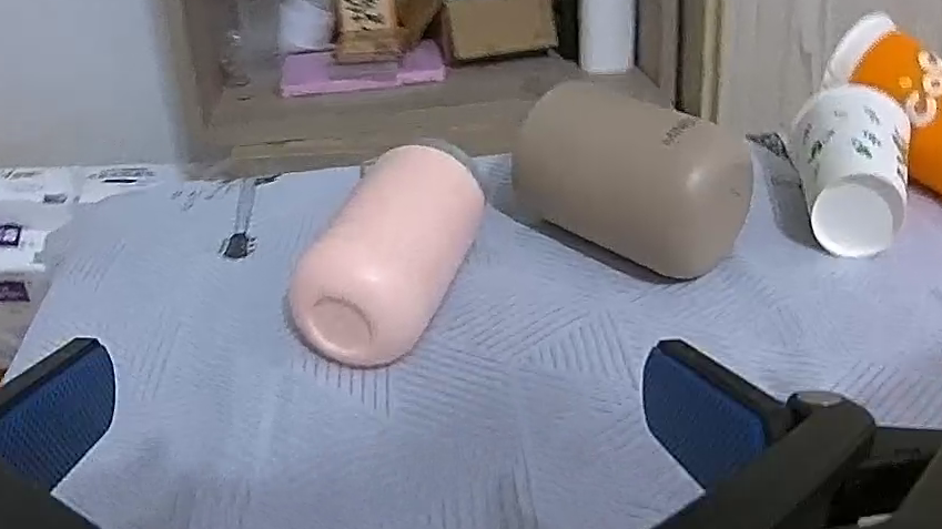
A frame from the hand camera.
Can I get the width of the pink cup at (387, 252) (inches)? Somewhere near 2.4in.
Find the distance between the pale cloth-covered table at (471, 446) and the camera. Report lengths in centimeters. Roughly 30.2cm from the viewpoint.
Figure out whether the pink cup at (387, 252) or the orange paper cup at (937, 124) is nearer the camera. Pretty sure it's the pink cup.
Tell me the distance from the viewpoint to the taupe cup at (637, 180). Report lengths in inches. About 14.4in from the camera.
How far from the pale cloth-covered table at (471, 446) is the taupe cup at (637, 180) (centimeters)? Around 14.5cm, point to point.
